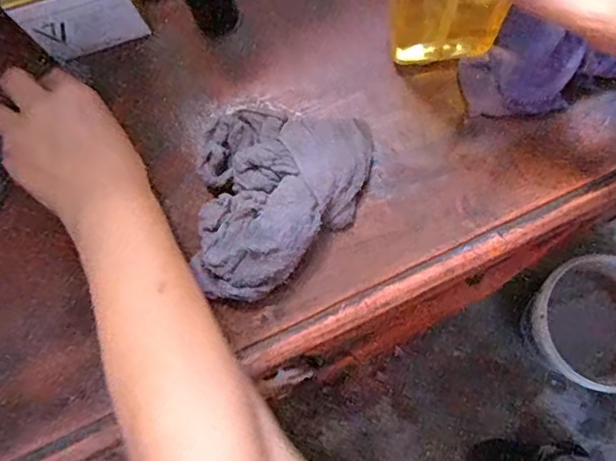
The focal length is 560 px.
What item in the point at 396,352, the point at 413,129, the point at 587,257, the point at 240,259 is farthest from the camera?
the point at 396,352

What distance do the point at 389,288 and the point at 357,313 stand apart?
0.101ft

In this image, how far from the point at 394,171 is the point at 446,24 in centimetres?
12.3

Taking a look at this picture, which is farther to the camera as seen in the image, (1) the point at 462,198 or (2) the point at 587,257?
(2) the point at 587,257

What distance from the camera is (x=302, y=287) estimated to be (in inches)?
16.71

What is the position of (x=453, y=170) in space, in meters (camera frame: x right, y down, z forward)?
(0.116, -0.048, 0.431)

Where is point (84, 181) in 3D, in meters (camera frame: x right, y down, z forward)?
(-0.145, -0.033, 0.378)

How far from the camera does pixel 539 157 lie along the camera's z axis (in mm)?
424

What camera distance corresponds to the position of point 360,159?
42.5cm

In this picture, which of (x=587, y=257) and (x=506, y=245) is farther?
(x=587, y=257)

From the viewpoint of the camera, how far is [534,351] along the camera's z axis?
1218 millimetres

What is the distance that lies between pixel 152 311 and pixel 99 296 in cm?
3.9

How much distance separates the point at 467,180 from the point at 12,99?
0.34m

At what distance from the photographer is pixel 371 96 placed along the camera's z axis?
45.4 centimetres

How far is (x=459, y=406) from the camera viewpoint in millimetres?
1256

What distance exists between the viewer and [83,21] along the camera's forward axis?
0.45m

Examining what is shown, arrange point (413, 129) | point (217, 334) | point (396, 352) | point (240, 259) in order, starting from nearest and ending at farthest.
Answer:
1. point (217, 334)
2. point (240, 259)
3. point (413, 129)
4. point (396, 352)

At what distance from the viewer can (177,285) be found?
1.145 ft

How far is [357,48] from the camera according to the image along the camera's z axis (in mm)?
470

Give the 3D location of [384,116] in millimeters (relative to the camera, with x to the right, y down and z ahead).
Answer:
(64, -95, 449)

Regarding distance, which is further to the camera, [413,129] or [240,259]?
[413,129]

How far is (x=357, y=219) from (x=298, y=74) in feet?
0.46

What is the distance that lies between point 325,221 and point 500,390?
39.25 inches
